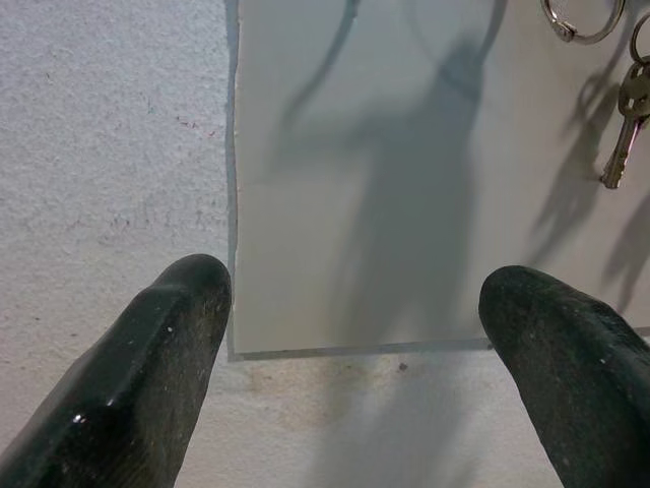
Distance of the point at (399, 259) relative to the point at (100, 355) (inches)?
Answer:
Around 6.3 inches.
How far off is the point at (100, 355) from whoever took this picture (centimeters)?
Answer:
Around 6.2 centimeters.
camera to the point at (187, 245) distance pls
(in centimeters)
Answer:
Around 18.3 centimeters.
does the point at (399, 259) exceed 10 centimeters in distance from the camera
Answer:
Yes.
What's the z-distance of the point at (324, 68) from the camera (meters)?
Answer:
Around 0.165 meters.
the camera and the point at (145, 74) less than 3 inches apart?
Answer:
No.
